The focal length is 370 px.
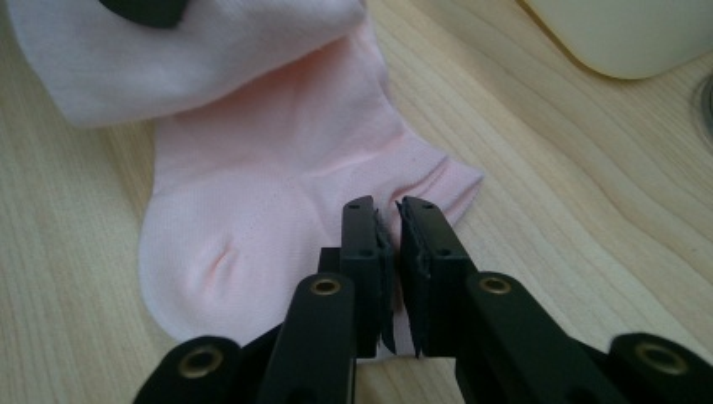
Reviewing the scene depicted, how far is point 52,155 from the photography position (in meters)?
0.126

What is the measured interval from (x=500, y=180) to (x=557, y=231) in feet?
0.084

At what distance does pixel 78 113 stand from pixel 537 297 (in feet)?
0.462

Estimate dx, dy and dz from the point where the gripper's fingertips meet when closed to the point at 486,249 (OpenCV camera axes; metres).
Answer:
(0.035, 0.009, 0.009)

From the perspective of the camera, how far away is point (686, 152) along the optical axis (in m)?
0.140

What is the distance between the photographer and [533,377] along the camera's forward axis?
4.3 centimetres

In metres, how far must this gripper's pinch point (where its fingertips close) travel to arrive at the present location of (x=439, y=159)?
0.027

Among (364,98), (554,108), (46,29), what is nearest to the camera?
(46,29)

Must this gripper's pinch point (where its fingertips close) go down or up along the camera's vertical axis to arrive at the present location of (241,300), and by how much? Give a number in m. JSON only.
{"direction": "down", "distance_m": 0.020}

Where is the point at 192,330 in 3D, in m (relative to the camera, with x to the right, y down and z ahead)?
(-0.043, 0.034, 0.096)

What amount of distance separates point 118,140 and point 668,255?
0.196 m

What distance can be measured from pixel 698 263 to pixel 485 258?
7.4cm

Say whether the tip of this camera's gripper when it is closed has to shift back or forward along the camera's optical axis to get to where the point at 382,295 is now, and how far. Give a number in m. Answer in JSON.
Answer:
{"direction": "back", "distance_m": 0.043}

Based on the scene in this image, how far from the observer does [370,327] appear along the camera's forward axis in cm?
6.6

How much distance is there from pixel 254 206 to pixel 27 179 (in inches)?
3.22

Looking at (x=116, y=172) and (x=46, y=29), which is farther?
(x=116, y=172)

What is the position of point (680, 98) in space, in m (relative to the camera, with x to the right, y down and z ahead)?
(0.134, -0.043, 0.151)

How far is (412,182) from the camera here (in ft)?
0.355

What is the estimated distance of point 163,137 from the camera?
0.404 ft

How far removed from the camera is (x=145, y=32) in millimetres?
82

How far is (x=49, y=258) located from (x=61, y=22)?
7.2 centimetres

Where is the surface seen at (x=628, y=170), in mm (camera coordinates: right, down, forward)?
(102, -12, 136)

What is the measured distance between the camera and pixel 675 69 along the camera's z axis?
156 mm

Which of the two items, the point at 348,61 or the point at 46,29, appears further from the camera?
the point at 348,61

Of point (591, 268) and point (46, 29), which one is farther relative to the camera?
point (591, 268)

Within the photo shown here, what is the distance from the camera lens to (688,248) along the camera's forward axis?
125mm

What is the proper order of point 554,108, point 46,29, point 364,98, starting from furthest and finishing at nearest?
point 554,108 > point 364,98 > point 46,29
